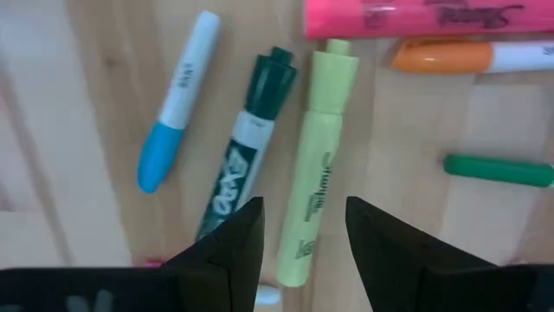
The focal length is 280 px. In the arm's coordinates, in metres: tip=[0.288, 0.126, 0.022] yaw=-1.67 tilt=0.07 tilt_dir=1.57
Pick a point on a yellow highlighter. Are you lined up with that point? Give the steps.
Yellow highlighter: pixel (316, 165)
Where the gripper would land: (304, 184)
Error right in the picture ~ 0.005 m
Error up in the picture ~ 0.010 m
Picture right, in the arm's axes = (cos(yaw), sin(yaw)) = (cos(-1.67), sin(-1.67)) = (-0.099, -0.995)
Picture up, in the arm's axes = (-sin(yaw), cos(yaw)) = (0.995, -0.099)
Move = error right * picture right + error up * picture up = 0.005 * (-0.099, -0.995) + 0.010 * (0.995, -0.099) = (0.009, -0.006) m
New position = tip + move = (0.288, 0.126) + (0.009, -0.006) = (0.297, 0.120) m
Length of the move = sqrt(0.009**2 + (-0.006)**2) = 0.011 m
Lined up (within 0.02 m)? 0.011 < 0.02, so yes
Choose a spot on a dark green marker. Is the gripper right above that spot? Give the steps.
Dark green marker: pixel (247, 165)
Where the gripper would land: (304, 184)
Error right in the picture ~ -0.026 m
Error up in the picture ~ 0.008 m
Picture right, in the arm's axes = (cos(yaw), sin(yaw)) = (cos(-1.67), sin(-1.67)) = (-0.099, -0.995)
Picture up, in the arm's axes = (-sin(yaw), cos(yaw)) = (0.995, -0.099)
Move = error right * picture right + error up * picture up = -0.026 * (-0.099, -0.995) + 0.008 * (0.995, -0.099) = (0.011, 0.025) m
New position = tip + move = (0.288, 0.126) + (0.011, 0.025) = (0.299, 0.151) m
Length of the move = sqrt(0.011**2 + 0.025**2) = 0.027 m
Lined up (within 0.02 m)? 0.027 >= 0.02, so no
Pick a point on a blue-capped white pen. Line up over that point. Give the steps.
Blue-capped white pen: pixel (177, 113)
Where the gripper would land: (304, 184)
Error right in the picture ~ -0.057 m
Error up in the picture ~ 0.029 m
Picture right, in the arm's axes = (cos(yaw), sin(yaw)) = (cos(-1.67), sin(-1.67)) = (-0.099, -0.995)
Picture up, in the arm's axes = (-sin(yaw), cos(yaw)) = (0.995, -0.099)
Move = error right * picture right + error up * picture up = -0.057 * (-0.099, -0.995) + 0.029 * (0.995, -0.099) = (0.034, 0.054) m
New position = tip + move = (0.288, 0.126) + (0.034, 0.054) = (0.322, 0.180) m
Length of the move = sqrt(0.034**2 + 0.054**2) = 0.064 m
Lined up before moving (within 0.02 m)? 0.064 >= 0.02, so no
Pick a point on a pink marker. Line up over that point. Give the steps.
Pink marker: pixel (425, 17)
Where the gripper would land: (304, 184)
Error right in the picture ~ 0.042 m
Error up in the picture ~ 0.067 m
Picture right, in the arm's axes = (cos(yaw), sin(yaw)) = (cos(-1.67), sin(-1.67)) = (-0.099, -0.995)
Picture up, in the arm's axes = (-sin(yaw), cos(yaw)) = (0.995, -0.099)
Move = error right * picture right + error up * picture up = 0.042 * (-0.099, -0.995) + 0.067 * (0.995, -0.099) = (0.063, -0.048) m
New position = tip + move = (0.288, 0.126) + (0.063, -0.048) = (0.351, 0.078) m
Length of the move = sqrt(0.063**2 + (-0.048)**2) = 0.079 m
Lined up before moving (within 0.02 m)? 0.079 >= 0.02, so no
